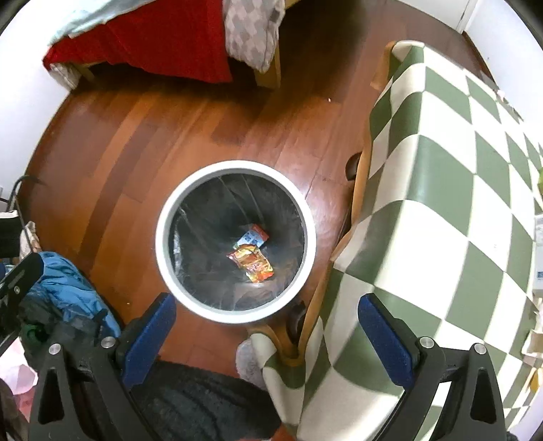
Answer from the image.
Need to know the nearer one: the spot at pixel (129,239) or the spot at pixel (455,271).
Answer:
spot at pixel (455,271)
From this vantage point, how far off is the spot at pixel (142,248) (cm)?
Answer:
62.3
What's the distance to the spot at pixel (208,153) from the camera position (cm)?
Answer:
67.7
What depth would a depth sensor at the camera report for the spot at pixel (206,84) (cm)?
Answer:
75.7
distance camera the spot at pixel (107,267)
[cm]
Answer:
61.8
